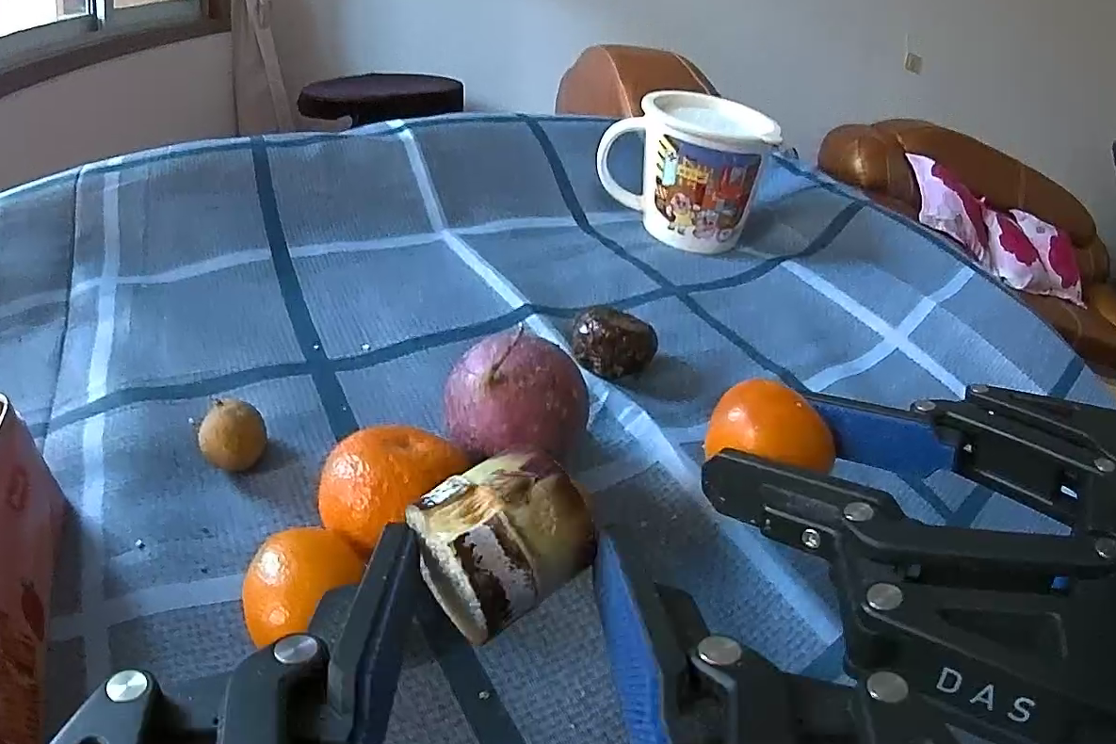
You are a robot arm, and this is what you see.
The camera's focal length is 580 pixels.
<question>Which way in the image should the small tan fruit @ <231, 435> be dragged so it ends up nearer the orange @ <759, 417>, left or right? Return JSON.</question>
<answer>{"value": "right"}</answer>
<question>With the gripper at the image centre, which of its sides is more likely to bump the orange @ <759, 417>, right or left? Return JSON.</question>
<answer>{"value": "right"}</answer>
<question>After rotating the image 180 degrees, would the cartoon mug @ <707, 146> be shown higher than the orange @ <759, 417>? Return JSON.</question>
<answer>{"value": "no"}</answer>
<question>From the camera's view, which of the two is not the leftmost: the cartoon mug or the small tan fruit @ <231, 435>? Return JSON.</question>
<answer>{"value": "the cartoon mug"}</answer>
<question>A rope from the camera is just long enough to reach the cartoon mug. Would it reach the small tan fruit @ <231, 435> too? Return JSON.</question>
<answer>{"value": "yes"}</answer>
